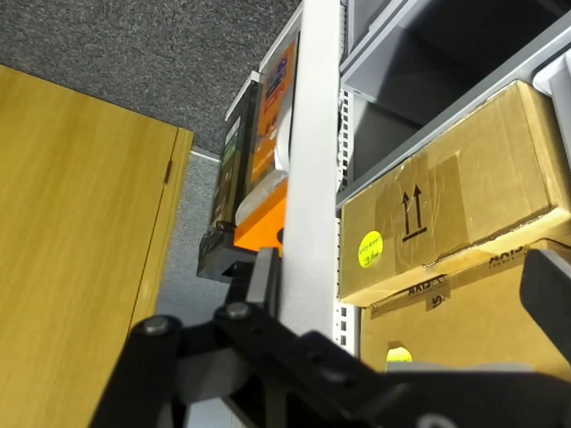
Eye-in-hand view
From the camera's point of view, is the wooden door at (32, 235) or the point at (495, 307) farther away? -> wooden door at (32, 235)
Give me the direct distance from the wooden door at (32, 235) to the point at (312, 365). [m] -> 1.58
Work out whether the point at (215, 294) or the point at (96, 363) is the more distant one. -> point at (215, 294)
